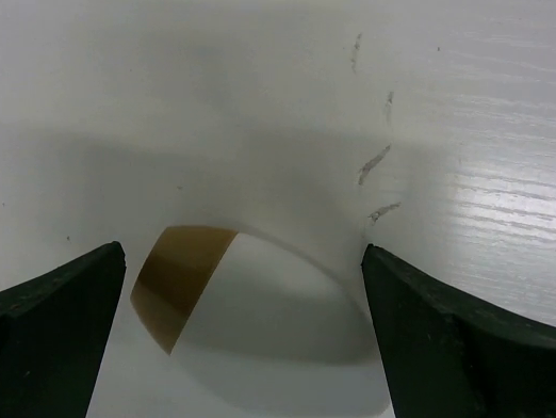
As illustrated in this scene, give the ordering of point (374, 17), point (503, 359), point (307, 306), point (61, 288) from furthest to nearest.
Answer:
point (307, 306) > point (374, 17) > point (61, 288) > point (503, 359)

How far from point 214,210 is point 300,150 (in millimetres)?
41

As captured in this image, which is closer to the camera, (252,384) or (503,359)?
(503,359)

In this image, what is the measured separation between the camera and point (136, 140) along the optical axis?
163 millimetres

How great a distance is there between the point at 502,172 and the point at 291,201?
71 mm

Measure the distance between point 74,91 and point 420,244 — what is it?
0.484ft

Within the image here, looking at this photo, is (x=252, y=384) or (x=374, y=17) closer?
(x=374, y=17)

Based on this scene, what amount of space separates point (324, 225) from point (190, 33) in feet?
0.28

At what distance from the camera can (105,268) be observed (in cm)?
13.2

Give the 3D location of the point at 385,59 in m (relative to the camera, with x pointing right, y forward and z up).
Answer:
(0.036, 0.141, 0.051)

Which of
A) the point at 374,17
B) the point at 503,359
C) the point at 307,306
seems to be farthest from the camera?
the point at 307,306

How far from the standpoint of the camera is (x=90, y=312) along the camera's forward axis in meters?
0.12

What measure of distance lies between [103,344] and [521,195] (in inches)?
5.68

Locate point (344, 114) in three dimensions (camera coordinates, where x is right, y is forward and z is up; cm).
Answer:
(2.3, 14.7, 3.3)

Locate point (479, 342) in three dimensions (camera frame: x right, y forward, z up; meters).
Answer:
(0.035, 0.073, -0.023)

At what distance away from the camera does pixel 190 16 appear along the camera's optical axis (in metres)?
0.15

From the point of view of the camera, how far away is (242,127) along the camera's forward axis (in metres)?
0.15

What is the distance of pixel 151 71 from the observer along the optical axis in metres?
0.16

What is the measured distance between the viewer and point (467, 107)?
139 mm

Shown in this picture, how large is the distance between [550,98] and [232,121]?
0.345ft

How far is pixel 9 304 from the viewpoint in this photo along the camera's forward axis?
8.8cm

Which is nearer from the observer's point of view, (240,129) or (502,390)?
(502,390)

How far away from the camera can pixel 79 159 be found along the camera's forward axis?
170mm
